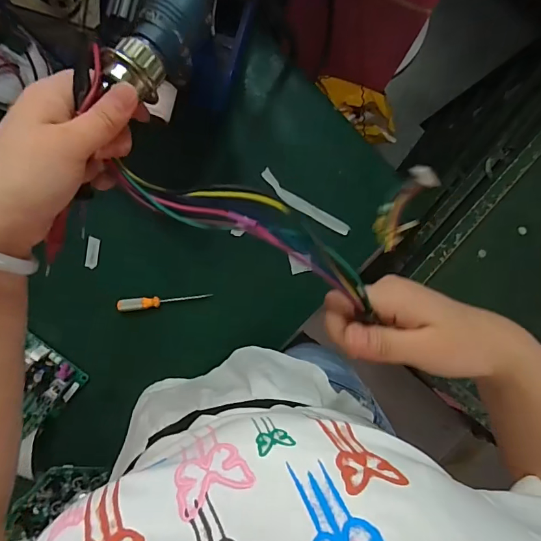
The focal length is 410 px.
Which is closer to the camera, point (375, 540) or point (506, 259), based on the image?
point (375, 540)

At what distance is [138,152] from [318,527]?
0.518m

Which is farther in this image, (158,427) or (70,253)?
(70,253)

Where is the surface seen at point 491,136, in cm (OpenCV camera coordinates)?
(33.9, -20.5, 63.3)

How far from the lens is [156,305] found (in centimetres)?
55.5

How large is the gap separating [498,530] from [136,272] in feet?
1.569

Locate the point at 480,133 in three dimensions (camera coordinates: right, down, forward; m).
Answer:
(0.350, -0.227, 0.685)

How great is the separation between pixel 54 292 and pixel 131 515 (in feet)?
1.315

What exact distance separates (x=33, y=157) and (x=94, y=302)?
0.378 m

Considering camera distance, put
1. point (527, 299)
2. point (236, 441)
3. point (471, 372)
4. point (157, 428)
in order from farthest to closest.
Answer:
1. point (527, 299)
2. point (157, 428)
3. point (471, 372)
4. point (236, 441)

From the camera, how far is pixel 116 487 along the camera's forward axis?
248mm

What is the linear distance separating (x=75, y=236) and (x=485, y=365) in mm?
499

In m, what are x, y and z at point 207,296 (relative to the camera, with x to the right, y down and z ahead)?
(-0.085, 0.035, 0.561)

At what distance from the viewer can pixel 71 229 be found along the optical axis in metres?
0.545

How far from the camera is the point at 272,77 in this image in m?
0.534

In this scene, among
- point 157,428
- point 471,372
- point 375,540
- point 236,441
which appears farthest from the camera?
point 157,428

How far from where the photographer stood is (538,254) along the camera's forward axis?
0.528 meters

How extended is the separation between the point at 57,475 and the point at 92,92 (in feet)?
1.564

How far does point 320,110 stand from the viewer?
1.802 ft

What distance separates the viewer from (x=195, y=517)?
22.3cm

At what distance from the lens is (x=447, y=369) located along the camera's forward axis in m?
0.270

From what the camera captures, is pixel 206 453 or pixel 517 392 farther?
pixel 517 392

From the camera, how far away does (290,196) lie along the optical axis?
554 mm
